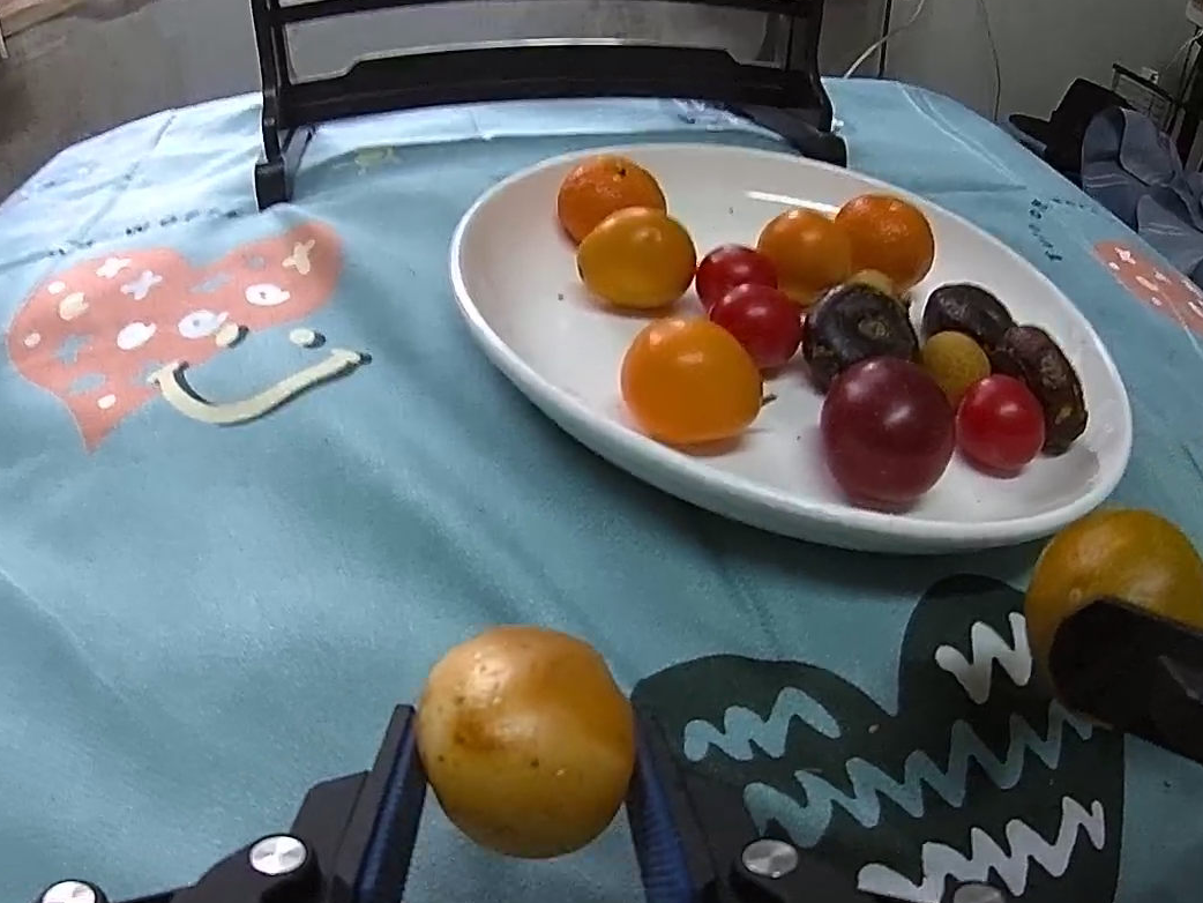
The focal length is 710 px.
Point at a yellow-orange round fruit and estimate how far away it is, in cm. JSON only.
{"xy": [528, 723], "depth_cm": 9.7}
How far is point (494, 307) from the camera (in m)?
0.22
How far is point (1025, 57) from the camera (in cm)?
82.9
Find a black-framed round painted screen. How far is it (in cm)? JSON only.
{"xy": [522, 76], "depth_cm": 37.5}
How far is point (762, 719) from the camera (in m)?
0.15
